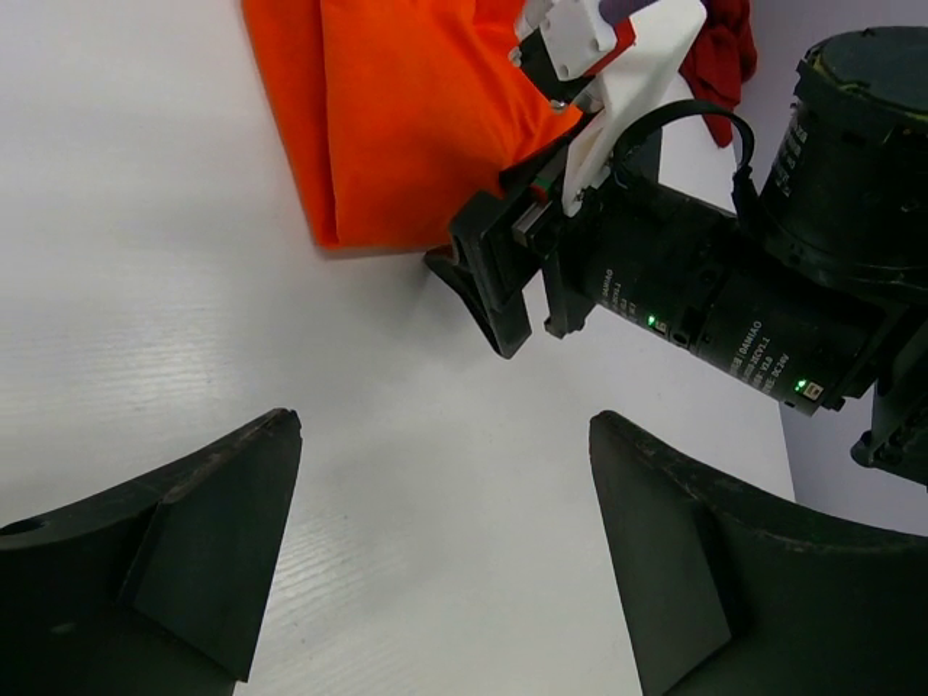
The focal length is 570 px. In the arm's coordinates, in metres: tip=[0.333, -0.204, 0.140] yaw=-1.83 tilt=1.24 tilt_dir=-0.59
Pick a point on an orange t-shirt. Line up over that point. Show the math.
Orange t-shirt: pixel (403, 109)
Going straight down, the gripper lands at: (248, 445)
Error right in the picture ≈ 0.045 m
Error up in the picture ≈ 0.161 m
Picture right, in the arm's axes = (cos(yaw), sin(yaw)) = (cos(-1.83), sin(-1.83)) = (-0.256, -0.967)
Picture up, in the arm's axes = (-sin(yaw), cos(yaw)) = (0.967, -0.256)
Move = error right × picture right + error up × picture up = 0.045 × (-0.256, -0.967) + 0.161 × (0.967, -0.256) = (0.144, -0.085) m
New position = tip + move = (0.333, -0.204) + (0.144, -0.085) = (0.477, -0.289) m
Length of the move = √(0.144² + (-0.085)²) = 0.167 m
Lined up before moving (within 0.02 m)? 0.167 ≥ 0.02, so no
